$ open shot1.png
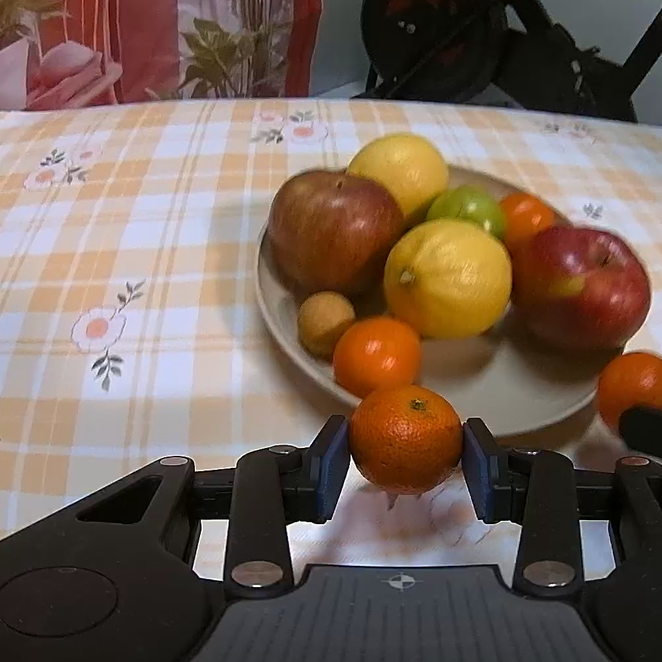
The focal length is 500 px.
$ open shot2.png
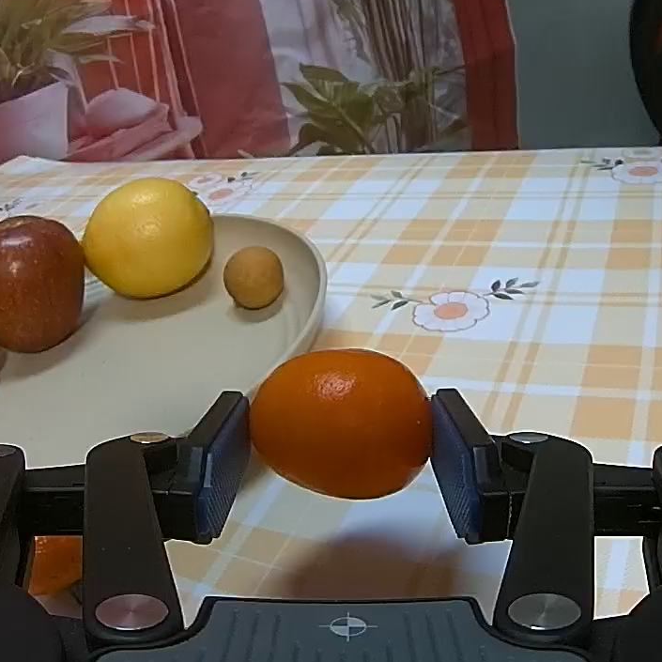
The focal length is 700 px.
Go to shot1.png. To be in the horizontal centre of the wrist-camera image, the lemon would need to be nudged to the left.
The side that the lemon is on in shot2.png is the left.
